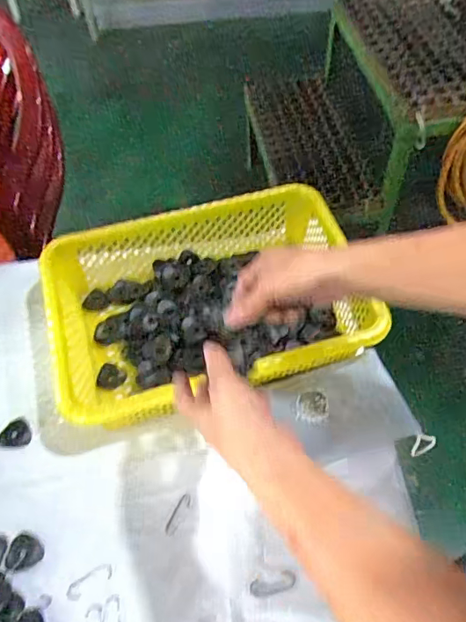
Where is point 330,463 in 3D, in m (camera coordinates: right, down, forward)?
(0.102, 0.161, 0.513)

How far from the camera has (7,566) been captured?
1.555ft

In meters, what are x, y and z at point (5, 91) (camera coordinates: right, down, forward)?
(-0.443, -0.425, 1.026)

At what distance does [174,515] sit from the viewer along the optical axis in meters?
0.50

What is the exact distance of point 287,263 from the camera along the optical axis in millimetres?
423

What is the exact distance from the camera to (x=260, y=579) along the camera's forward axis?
0.46m

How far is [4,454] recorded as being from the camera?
54.6 cm

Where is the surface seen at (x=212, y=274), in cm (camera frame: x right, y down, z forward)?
(-2.7, -4.6, 66.2)

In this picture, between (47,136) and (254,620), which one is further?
(47,136)

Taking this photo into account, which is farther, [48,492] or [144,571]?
[48,492]

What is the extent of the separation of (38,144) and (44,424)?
0.57 metres

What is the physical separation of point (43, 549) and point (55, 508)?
4.1 centimetres

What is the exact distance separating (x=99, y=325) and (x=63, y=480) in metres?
0.20

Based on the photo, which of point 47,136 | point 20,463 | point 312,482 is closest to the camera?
point 312,482

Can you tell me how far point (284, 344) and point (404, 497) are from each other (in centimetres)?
21.0

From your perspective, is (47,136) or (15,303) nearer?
(15,303)

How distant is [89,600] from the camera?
455 millimetres

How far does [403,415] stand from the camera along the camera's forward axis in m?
0.53

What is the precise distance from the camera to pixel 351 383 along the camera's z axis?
0.54 m

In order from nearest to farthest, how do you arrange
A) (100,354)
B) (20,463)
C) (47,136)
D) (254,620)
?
(254,620)
(20,463)
(100,354)
(47,136)

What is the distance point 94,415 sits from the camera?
47.8 centimetres

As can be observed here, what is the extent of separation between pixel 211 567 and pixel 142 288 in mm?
357

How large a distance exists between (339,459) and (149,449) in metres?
0.21
